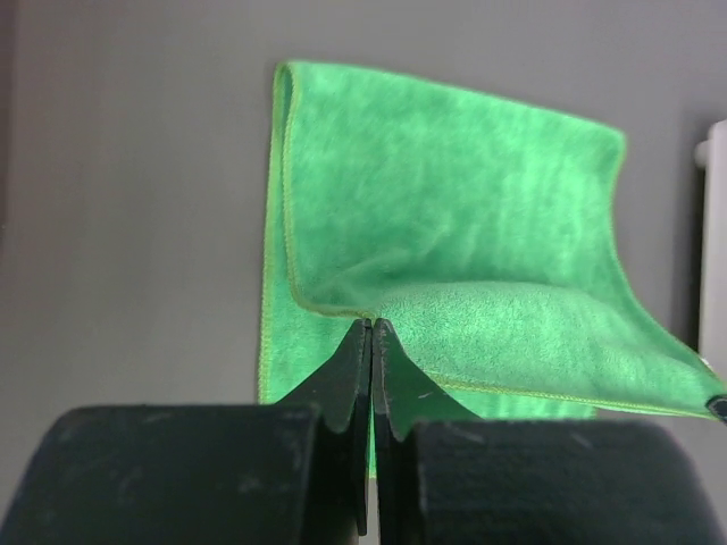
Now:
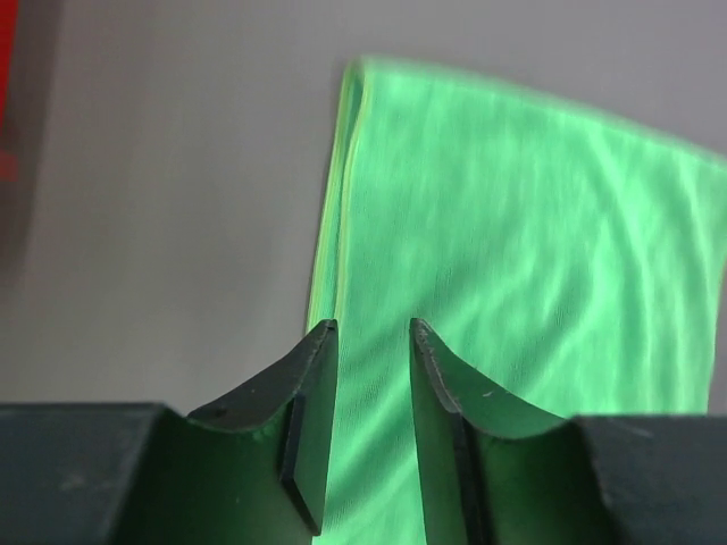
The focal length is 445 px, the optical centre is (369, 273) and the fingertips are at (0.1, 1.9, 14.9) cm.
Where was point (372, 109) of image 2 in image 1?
[302, 97]
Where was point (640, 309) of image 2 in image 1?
[543, 247]
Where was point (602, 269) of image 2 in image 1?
[508, 219]
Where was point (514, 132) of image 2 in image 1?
[423, 111]
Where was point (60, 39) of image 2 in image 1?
[17, 38]
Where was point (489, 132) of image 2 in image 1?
[402, 112]
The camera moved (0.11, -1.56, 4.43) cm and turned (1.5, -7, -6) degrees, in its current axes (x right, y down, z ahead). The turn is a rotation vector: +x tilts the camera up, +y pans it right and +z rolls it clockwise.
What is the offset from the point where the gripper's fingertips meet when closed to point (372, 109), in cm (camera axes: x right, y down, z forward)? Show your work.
In image 1: (302, 97)
Lens distortion: small
With the camera's turn undone = (302, 97) rotated by (-1.5, 7, 6) degrees = (375, 109)
Shift in x = 375 - 372 = 3 px, too small to triangulate
Estimated depth ≈ 23.8 cm
Right of the camera = (x - centre x) * depth / focal length = (372 - 369) * 23.8 / 445 = 0.2 cm
Down from the camera = (y - centre y) * depth / focal length = (109 - 273) * 23.8 / 445 = -8.8 cm
Offset = (right, down, depth) - fingertips = (0.2, -8.8, 23.8) - (0.1, 1.9, 14.9) = (0.1, -10.7, 8.9) cm
Between the fingers? no
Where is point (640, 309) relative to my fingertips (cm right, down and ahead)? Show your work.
In image 1: (543, 247)
Lens distortion: small, but the shift is too small to rely on once the turn is undone
Estimated depth ≈ 29.2 cm
Right of the camera ≈ 18.0 cm
Down from the camera ≈ 2.4 cm
Offset = (right, down, depth) - fingertips = (18.0, 2.4, 29.2) - (0.1, 1.9, 14.9) = (17.9, 0.5, 14.3) cm
Between the fingers? no
